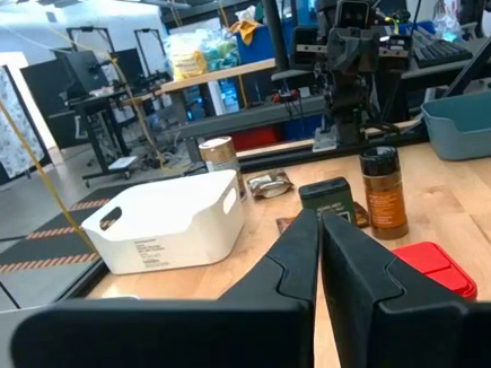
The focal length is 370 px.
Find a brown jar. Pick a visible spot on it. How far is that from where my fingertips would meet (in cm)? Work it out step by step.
Where the fingertips would meet: pixel (318, 232), depth ≈ 11.0 cm
Brown jar: pixel (378, 158), depth ≈ 40.9 cm
Forward = object depth - fingertip depth = 40.9 - 11.0 = 29.9 cm
Right of the fingertips ≈ 9.4 cm
Down from the fingertips ≈ -3.0 cm
Distance = √(forward² + right² + down²) = √(29.9² + 9.4² + (-3.0)²) = 31.5 cm
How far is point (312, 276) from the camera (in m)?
0.067
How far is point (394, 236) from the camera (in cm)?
43.6
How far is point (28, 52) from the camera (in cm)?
483.3
